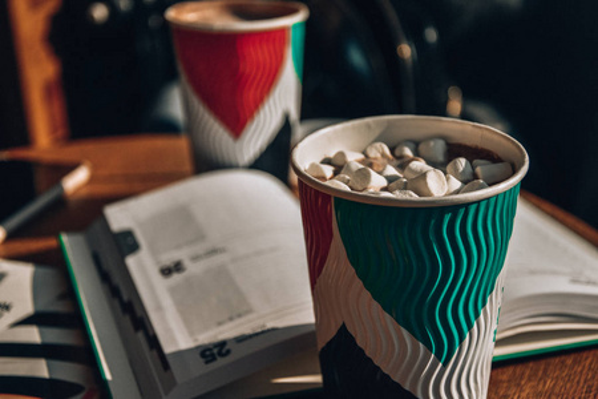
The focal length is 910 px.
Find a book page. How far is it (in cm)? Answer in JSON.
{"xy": [217, 258], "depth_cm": 47.7}
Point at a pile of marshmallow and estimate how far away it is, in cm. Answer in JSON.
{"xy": [407, 170], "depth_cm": 36.0}
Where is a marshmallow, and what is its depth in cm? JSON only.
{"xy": [428, 184], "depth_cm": 33.7}
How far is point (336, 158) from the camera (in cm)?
37.4
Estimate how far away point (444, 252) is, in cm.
33.3
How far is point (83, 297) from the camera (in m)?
0.46
